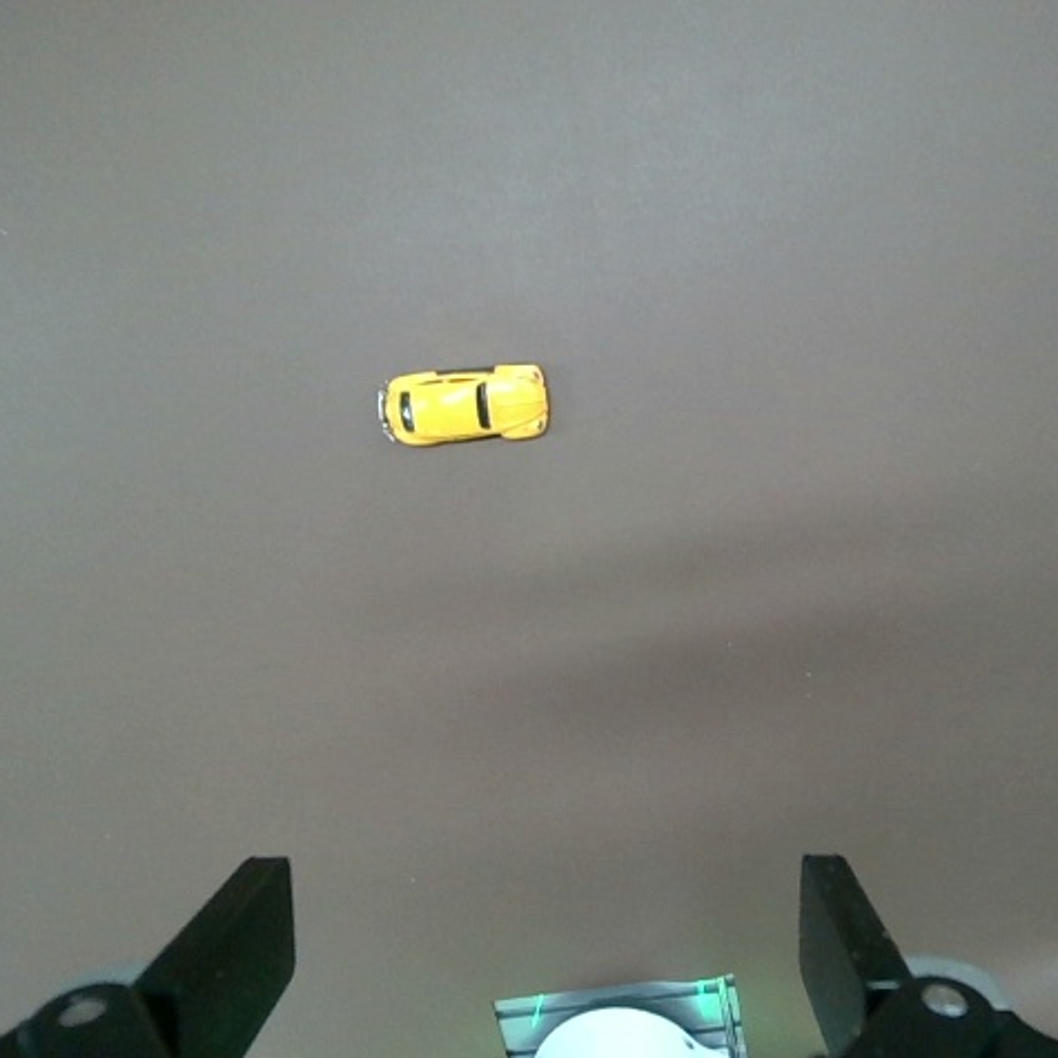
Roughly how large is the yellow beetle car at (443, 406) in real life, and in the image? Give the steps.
Real size: about 10.8 cm
Endpoints: (380, 411), (547, 399)
Size in the image = sqrt((547 - 380)^2 + (411 - 399)^2) = 167 px
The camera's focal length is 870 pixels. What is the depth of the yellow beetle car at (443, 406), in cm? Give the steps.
Distance from the camera = focal length * real size / size in the image = 870 * 10.8 / 167 = 56.3 cm
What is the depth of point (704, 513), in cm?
58.8
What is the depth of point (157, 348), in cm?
57.5
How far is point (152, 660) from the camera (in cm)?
63.0
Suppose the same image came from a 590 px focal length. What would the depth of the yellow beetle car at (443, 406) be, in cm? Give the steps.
Distance from the camera = focal length * real size / size in the image = 590 * 10.8 / 167 = 38.2 cm
